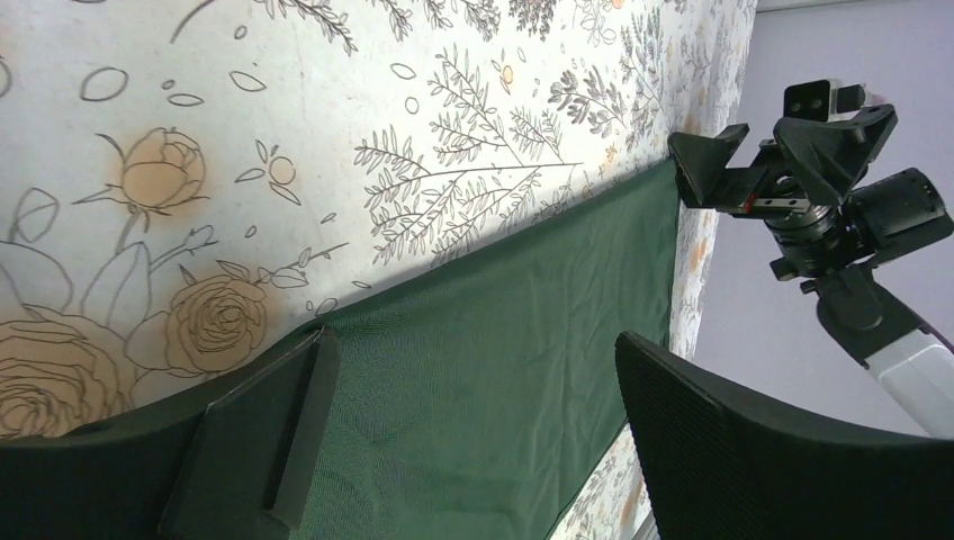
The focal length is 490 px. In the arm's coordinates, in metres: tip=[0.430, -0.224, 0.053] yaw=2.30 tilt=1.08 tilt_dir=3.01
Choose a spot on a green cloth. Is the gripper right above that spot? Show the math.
Green cloth: at (478, 415)
Spot straight below the gripper: (384, 312)
Error right in the image ≈ 0.058 m
Error up in the image ≈ -0.070 m
Image right, in the arm's axes = (cos(yaw), sin(yaw)) = (cos(2.30), sin(2.30)) = (-0.666, 0.746)
Image up, in the arm's axes = (-sin(yaw), cos(yaw)) = (-0.746, -0.666)
Move = error right · image right + error up · image up = 0.058 · (-0.666, 0.746) + (-0.070) · (-0.746, -0.666) = (0.014, 0.090) m
Goal = tip + move = (0.430, -0.224) + (0.014, 0.090) = (0.444, -0.134) m
Length of the move = √(0.014² + 0.090²) = 0.091 m
Lined up (within 0.02 m)? 0.091 ≥ 0.02, so no
